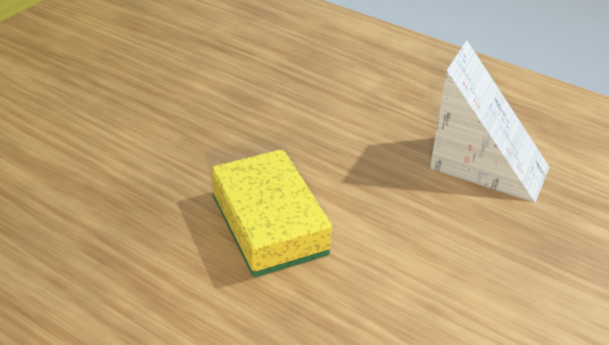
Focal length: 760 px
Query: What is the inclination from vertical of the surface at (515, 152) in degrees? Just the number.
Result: 42
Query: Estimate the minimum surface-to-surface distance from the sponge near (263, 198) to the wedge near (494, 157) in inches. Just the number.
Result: 5.1
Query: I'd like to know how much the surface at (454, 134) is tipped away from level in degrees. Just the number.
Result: 90
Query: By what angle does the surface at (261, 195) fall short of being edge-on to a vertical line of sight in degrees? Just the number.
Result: 90
